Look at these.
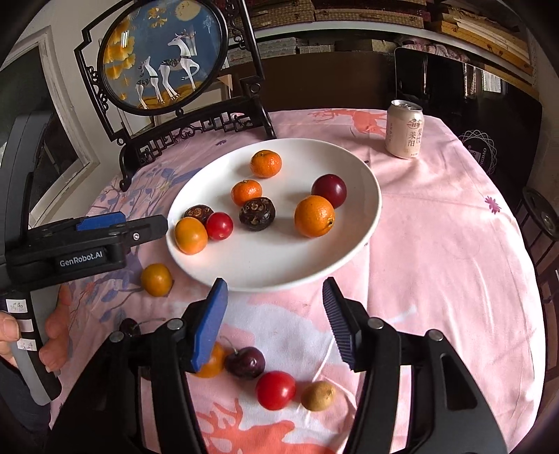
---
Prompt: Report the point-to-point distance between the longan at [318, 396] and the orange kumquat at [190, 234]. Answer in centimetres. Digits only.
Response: 18.4

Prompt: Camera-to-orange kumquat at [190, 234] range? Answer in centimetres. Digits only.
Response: 20.8

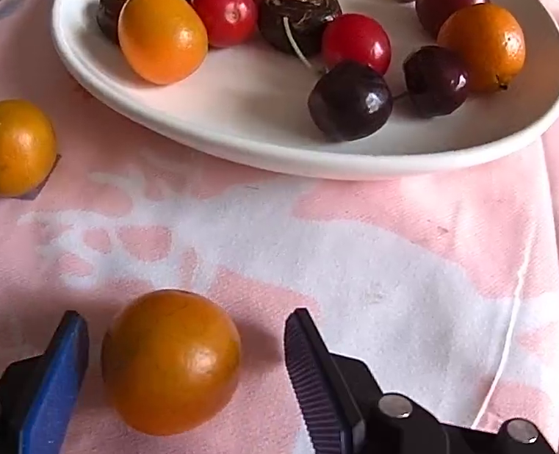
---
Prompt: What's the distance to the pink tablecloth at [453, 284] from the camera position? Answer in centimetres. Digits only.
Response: 14.1

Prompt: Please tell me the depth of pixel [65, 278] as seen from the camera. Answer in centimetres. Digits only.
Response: 13.6

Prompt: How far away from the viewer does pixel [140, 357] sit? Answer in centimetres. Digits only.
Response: 9.7

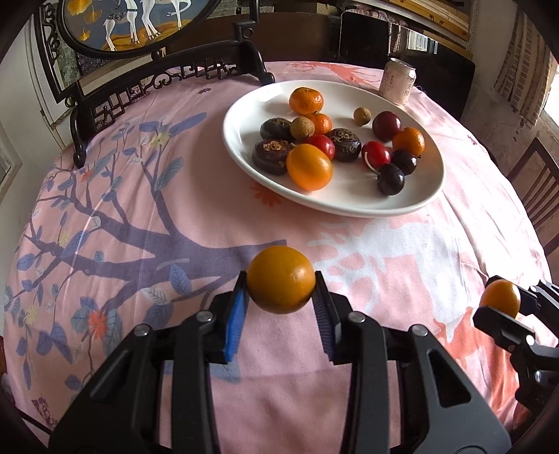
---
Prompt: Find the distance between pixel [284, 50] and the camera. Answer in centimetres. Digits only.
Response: 78.9

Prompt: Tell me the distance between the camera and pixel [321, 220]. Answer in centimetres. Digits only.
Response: 17.7

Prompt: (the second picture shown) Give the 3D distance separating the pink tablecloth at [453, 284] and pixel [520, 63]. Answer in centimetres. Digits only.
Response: 10.2

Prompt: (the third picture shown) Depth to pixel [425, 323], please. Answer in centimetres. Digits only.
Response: 12.8

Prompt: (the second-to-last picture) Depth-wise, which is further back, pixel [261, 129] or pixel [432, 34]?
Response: pixel [432, 34]

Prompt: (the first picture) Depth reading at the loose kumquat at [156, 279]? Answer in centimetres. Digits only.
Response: 19.3

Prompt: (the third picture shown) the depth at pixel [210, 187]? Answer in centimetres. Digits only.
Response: 19.1

